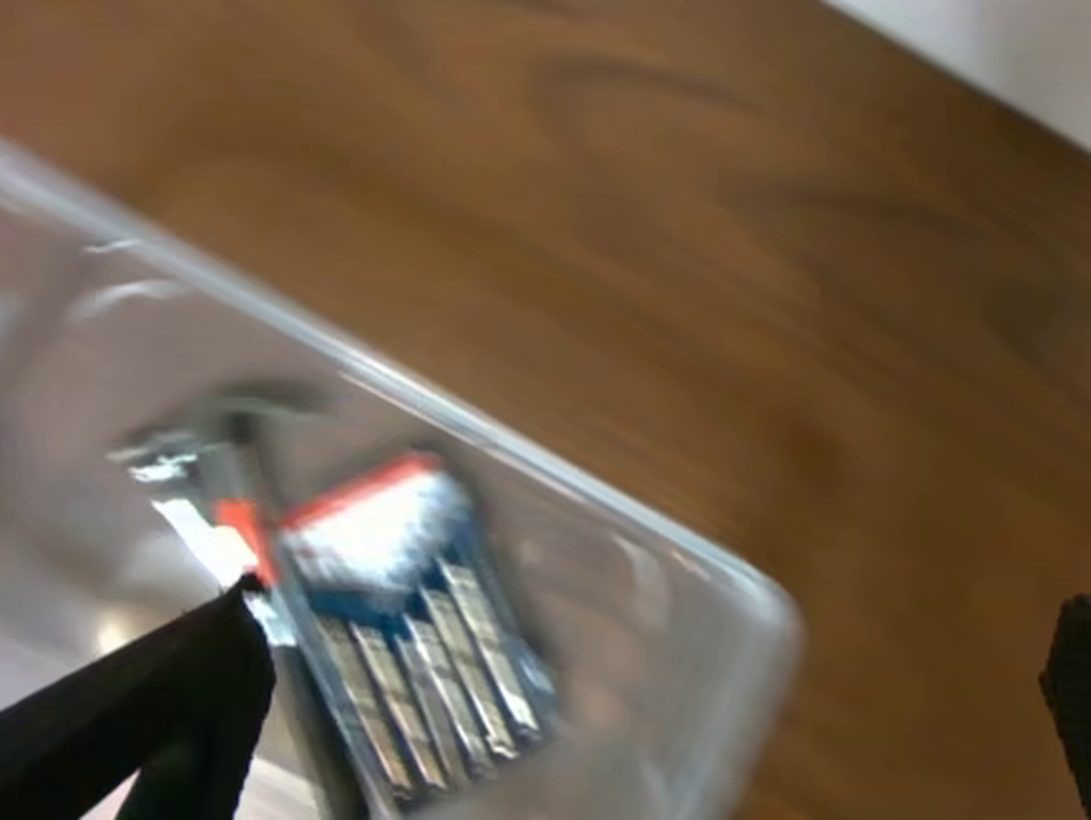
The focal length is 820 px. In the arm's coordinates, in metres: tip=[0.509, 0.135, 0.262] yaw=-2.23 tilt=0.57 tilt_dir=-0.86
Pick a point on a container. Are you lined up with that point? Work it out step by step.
Container: at (46, 320)
Where the gripper would land: (574, 522)
Error right in the picture ~ -0.225 m
Error up in the picture ~ 0.083 m
Picture right, in the arm's axes = (cos(yaw), sin(yaw)) = (cos(-2.23), sin(-2.23)) = (-0.612, -0.790)
Picture up, in the arm's axes = (-sin(yaw), cos(yaw)) = (0.790, -0.612)
Move = error right * picture right + error up * picture up = -0.225 * (-0.612, -0.790) + 0.083 * (0.790, -0.612) = (0.203, 0.127) m
Goal = tip + move = (0.509, 0.135) + (0.203, 0.127) = (0.712, 0.262) m
Distance to move = sqrt(0.203**2 + 0.127**2) = 0.239 m
Lined up (within 0.02 m)? 0.239 >= 0.02, so no
